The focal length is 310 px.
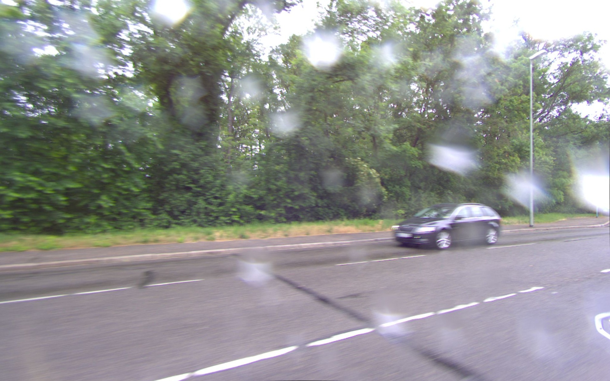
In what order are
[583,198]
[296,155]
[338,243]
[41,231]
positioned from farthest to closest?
[583,198]
[338,243]
[296,155]
[41,231]

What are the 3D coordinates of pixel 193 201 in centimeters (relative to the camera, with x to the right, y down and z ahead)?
(-484, 34, 1323)

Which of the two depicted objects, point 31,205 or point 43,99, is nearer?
point 43,99

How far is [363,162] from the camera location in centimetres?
1699

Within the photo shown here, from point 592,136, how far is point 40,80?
5031cm

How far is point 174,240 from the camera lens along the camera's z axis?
899cm

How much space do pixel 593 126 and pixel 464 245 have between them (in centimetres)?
3530

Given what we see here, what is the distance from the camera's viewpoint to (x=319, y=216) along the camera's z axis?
14672 mm

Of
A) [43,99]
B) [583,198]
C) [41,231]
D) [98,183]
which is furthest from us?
[583,198]

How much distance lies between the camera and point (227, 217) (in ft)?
45.4

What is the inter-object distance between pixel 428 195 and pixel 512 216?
664cm

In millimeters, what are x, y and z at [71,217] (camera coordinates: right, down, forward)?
(-8473, 862, 11217)

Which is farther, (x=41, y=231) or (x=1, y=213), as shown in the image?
(x=1, y=213)

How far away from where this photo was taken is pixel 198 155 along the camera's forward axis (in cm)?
1359

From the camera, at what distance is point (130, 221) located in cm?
1039

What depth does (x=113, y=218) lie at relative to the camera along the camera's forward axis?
11.6 metres

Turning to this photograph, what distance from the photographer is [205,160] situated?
1348cm

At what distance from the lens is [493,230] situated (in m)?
11.5

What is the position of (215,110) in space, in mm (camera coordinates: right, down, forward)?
(-4026, -3475, 13727)

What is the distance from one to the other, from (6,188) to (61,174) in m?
1.41

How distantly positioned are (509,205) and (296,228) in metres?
22.0

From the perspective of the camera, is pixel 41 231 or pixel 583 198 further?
pixel 583 198

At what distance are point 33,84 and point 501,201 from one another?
1129 inches
